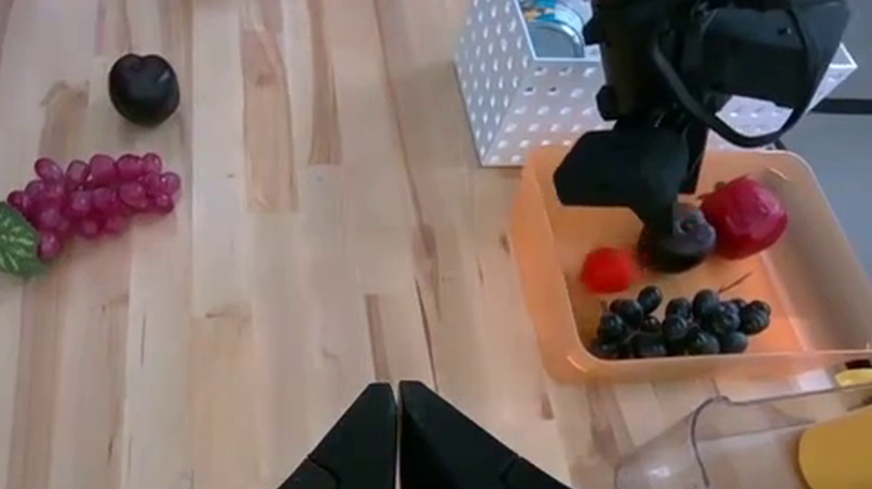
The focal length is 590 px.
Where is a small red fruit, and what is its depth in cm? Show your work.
Pixel: (608, 268)
Opposite edges: (581, 271), (637, 271)
Apparent span = 637 − 581 = 56 px
Actual span ≈ 4.4 cm
Depth = focal length × actual span / apparent span = 590 × 4.4 / 56 = 46.4 cm
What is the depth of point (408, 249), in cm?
49.1
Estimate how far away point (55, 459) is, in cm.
38.5
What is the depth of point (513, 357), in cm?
45.9
